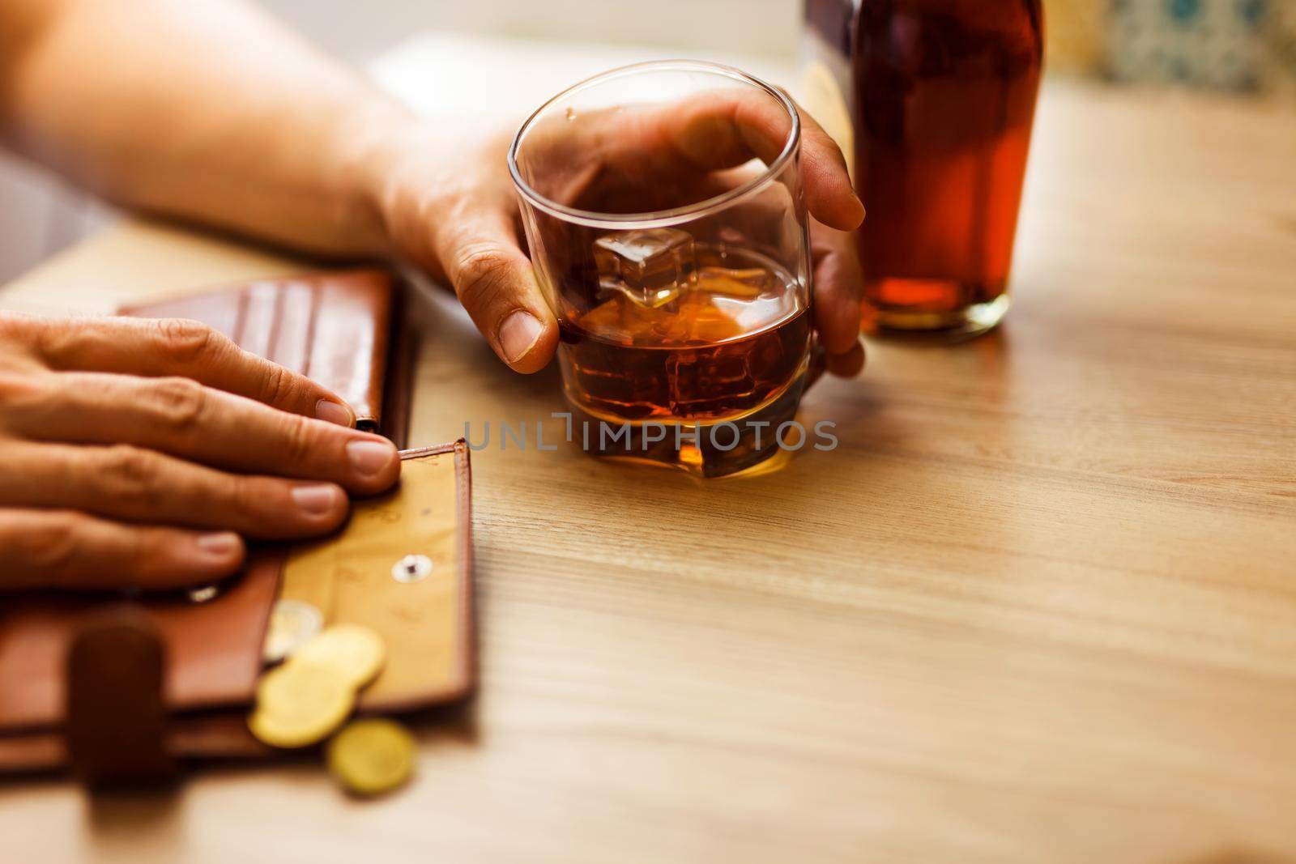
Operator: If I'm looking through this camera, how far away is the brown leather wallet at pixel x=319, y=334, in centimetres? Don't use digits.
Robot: Fifty centimetres
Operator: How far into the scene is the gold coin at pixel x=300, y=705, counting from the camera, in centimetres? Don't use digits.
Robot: Thirty-eight centimetres
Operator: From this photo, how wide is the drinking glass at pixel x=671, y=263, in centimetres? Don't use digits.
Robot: Eight centimetres
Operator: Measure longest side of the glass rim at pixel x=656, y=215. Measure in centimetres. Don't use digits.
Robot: Seven centimetres
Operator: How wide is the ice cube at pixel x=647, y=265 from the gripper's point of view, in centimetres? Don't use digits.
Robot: Three centimetres
